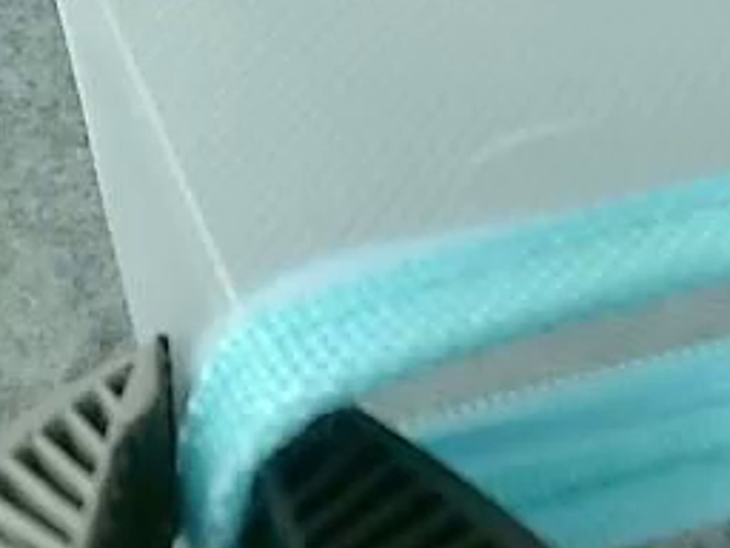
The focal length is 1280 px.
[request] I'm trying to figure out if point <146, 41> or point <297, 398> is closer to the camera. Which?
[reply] Closer: point <297, 398>
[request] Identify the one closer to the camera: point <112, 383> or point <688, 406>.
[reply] Closer: point <112, 383>
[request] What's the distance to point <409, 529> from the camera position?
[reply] 10.4 centimetres, roughly.
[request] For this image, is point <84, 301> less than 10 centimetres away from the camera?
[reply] No
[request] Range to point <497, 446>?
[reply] About 14.2 centimetres from the camera.
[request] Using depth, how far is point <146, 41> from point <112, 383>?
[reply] Straight line: 8.9 centimetres.
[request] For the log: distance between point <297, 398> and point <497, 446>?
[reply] The distance is about 3.5 centimetres.
